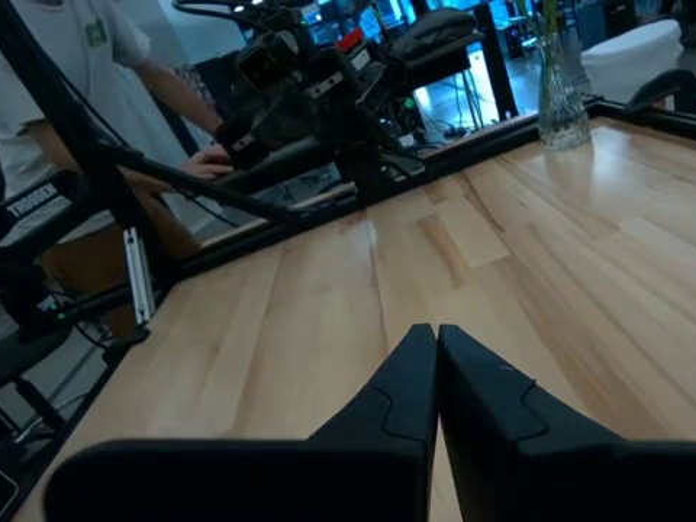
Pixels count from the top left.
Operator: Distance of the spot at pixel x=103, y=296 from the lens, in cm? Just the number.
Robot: 81.5
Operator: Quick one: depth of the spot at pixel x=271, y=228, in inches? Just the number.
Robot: 30.9
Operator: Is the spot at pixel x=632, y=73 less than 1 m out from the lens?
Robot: no
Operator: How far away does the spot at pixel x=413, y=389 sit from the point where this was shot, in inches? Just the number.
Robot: 2.8
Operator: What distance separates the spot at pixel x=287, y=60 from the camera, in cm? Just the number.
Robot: 52.9
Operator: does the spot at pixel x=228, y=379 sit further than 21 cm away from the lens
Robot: yes
